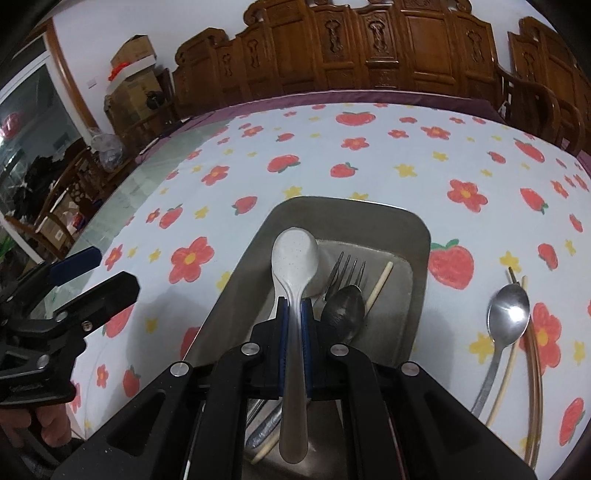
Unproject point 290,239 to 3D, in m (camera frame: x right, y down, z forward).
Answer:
(-0.002, -0.007, 0.149)

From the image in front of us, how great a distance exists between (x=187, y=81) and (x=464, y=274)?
1921mm

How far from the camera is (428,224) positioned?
7.82 inches

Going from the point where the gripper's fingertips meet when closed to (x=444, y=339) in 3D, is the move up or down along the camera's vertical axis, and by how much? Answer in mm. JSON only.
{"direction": "down", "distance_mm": 31}

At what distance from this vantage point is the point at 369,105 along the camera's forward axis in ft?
1.381

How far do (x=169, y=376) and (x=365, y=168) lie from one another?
293mm

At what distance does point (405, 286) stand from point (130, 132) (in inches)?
72.86

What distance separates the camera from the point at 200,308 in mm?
208

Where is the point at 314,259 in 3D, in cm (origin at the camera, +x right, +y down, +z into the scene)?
(1.3, 0.6, 14.1)

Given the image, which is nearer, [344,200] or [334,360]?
[334,360]

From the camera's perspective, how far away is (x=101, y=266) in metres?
0.320

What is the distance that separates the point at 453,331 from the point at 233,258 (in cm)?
21.9

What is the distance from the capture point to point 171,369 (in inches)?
2.48

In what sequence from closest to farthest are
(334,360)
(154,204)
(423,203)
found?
(334,360) < (423,203) < (154,204)

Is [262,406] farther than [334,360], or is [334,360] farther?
[262,406]

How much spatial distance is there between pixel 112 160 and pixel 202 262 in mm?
1713

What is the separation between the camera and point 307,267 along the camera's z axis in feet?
0.447

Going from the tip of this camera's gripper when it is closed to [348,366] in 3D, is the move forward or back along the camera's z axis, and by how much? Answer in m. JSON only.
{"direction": "back", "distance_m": 0.059}

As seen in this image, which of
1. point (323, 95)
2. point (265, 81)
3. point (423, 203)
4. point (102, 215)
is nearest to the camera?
point (423, 203)

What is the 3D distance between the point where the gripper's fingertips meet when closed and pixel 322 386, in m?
0.064

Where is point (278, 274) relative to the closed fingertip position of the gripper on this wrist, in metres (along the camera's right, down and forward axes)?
(-0.010, -0.021, 0.005)

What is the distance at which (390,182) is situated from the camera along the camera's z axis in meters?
0.247

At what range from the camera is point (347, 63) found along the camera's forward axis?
813mm

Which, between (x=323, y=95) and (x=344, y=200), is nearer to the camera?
(x=344, y=200)

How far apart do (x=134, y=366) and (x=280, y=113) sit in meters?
0.596

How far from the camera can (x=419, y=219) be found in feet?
0.455

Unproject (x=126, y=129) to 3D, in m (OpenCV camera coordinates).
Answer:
(-1.217, -0.872, 1.147)
